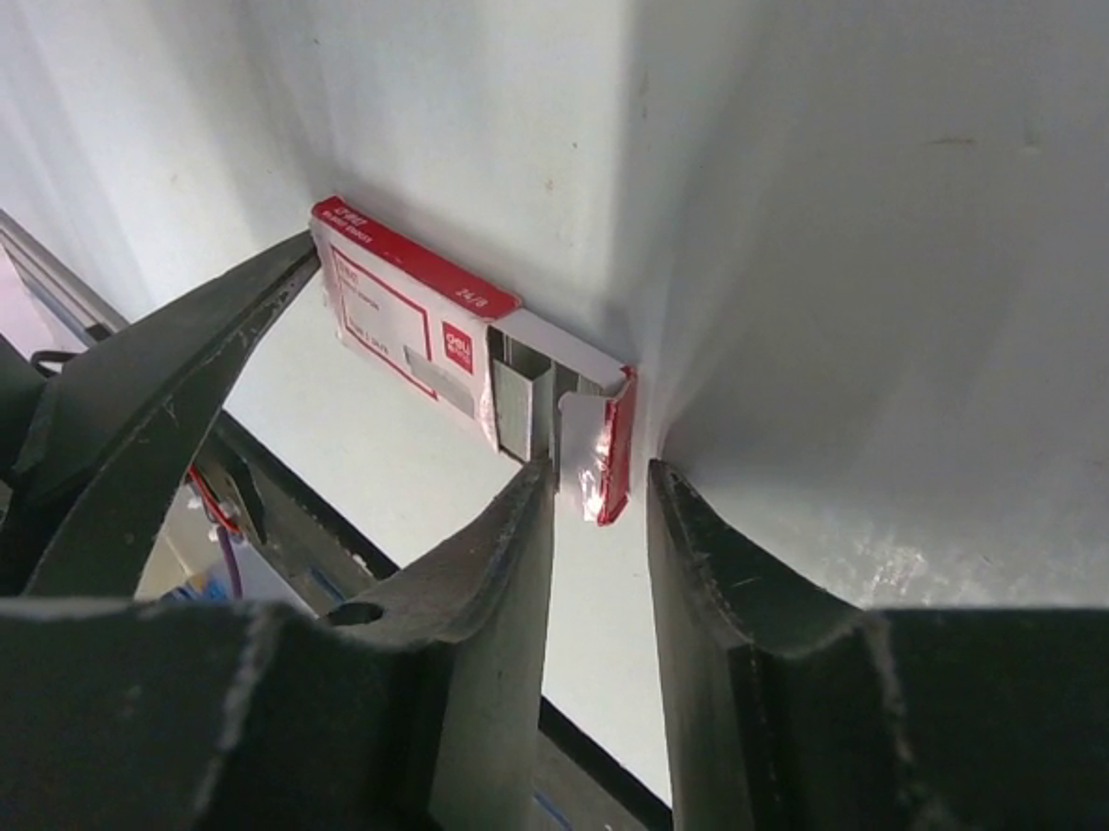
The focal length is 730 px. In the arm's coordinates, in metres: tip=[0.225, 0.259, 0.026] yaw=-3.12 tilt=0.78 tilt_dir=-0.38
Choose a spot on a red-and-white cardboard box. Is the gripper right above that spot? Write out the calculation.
Red-and-white cardboard box: at (542, 393)
Spot straight below the gripper: (600, 469)
Error right in the image ≈ -0.012 m
Error up in the image ≈ 0.015 m
Image right, in the arm's axes = (cos(yaw), sin(yaw)) = (cos(-3.12), sin(-3.12)) = (-1.000, -0.022)
Image up, in the arm's axes = (-sin(yaw), cos(yaw)) = (0.022, -1.000)
Move = error right · image right + error up · image up = -0.012 · (-1.000, -0.022) + 0.015 · (0.022, -1.000) = (0.012, -0.015) m
New position = tip + move = (0.225, 0.259) + (0.012, -0.015) = (0.237, 0.244) m
Distance to move = √(0.012² + (-0.015)²) = 0.019 m
Lined up (within 0.02 m)? 0.019 < 0.02, so yes
